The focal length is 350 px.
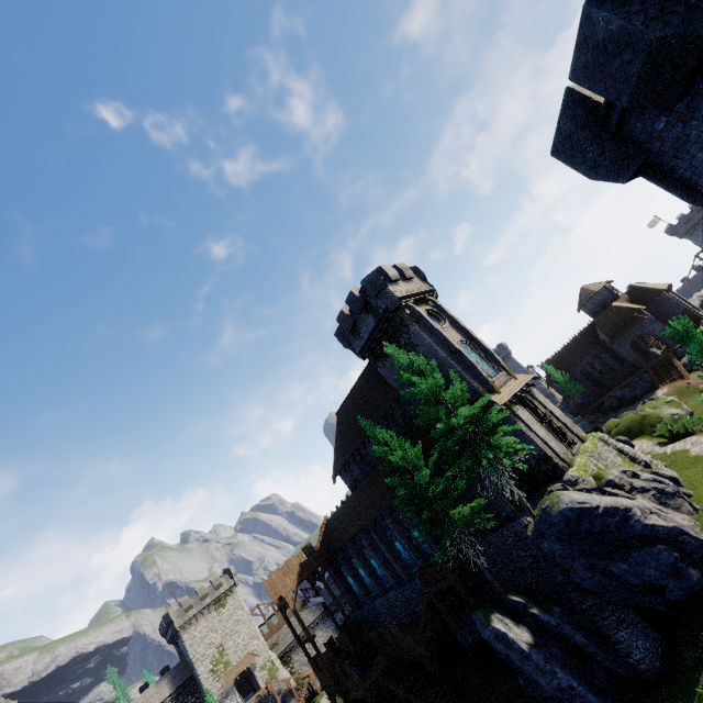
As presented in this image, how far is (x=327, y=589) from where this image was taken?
35062 millimetres

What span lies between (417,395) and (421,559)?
55.8ft

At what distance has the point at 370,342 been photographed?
3075 centimetres

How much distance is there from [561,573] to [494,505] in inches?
198

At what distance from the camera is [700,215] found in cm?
6644

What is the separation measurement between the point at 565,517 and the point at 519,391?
1088 cm

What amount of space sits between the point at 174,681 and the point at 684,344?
2888 inches

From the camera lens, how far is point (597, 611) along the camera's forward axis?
737 inches

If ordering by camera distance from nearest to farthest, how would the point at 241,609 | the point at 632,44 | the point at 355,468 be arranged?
1. the point at 632,44
2. the point at 355,468
3. the point at 241,609

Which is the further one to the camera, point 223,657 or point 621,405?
point 223,657

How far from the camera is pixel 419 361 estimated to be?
22.0 m

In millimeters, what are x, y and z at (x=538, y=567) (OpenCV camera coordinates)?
(11356, 13087, 21312)

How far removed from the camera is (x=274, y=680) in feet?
179

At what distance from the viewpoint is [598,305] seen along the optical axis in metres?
54.5

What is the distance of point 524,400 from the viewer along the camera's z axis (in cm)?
2683

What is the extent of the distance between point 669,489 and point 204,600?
213 feet

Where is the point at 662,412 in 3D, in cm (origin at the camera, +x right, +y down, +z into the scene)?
(2877, 563, 3247)

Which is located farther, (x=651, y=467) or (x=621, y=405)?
(x=621, y=405)

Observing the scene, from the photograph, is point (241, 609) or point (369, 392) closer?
point (369, 392)

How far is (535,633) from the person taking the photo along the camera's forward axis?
1941 centimetres

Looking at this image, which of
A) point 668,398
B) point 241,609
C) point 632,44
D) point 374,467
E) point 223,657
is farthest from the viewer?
point 241,609

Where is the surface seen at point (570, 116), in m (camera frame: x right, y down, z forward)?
(4.86, -5.20, 7.80)

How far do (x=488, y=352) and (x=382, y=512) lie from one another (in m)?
16.6
